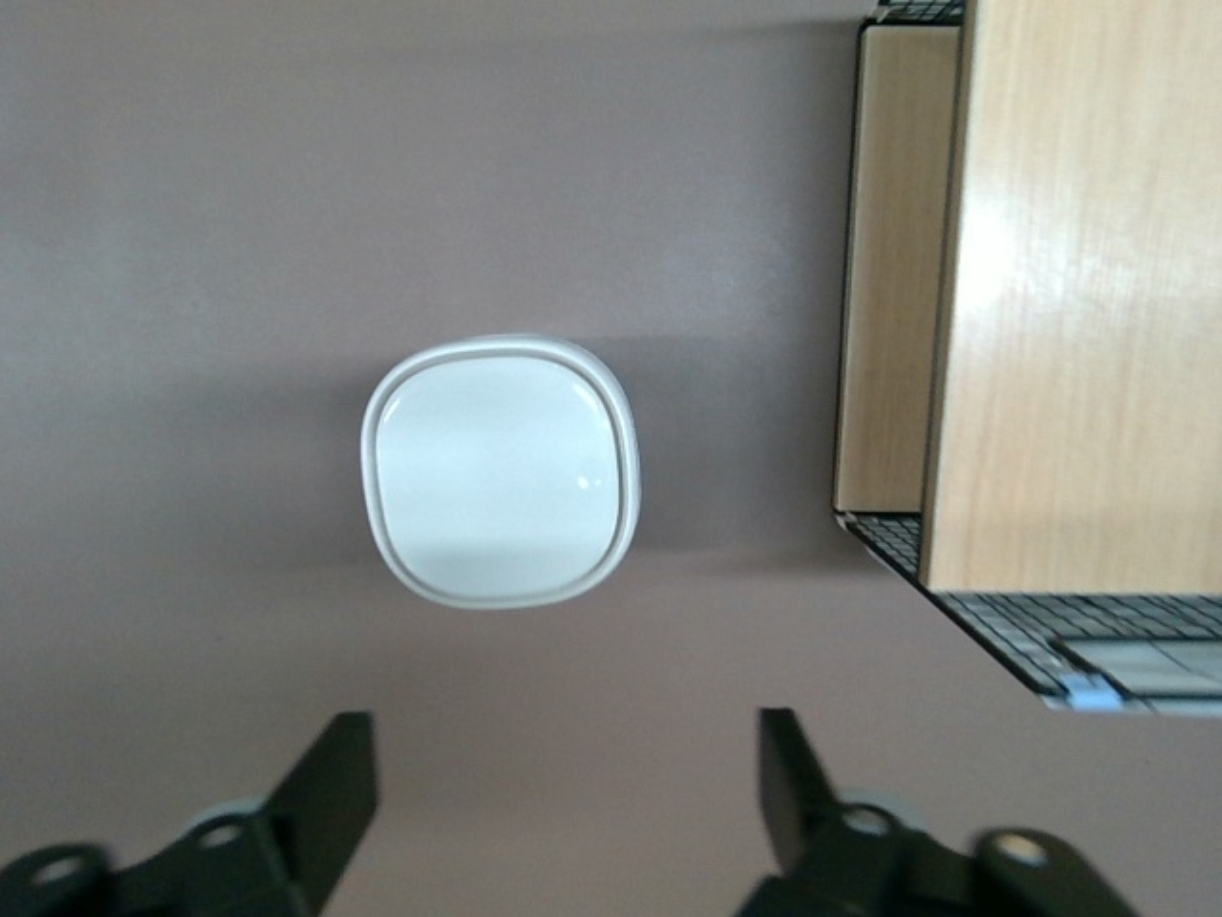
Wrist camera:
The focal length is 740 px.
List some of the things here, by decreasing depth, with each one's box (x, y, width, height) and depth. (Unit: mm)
light wooden board: [834, 27, 126, 485]; 429 mm
white plastic container: [361, 336, 279, 273]; 350 mm
light wooden board: [922, 0, 300, 592]; 320 mm

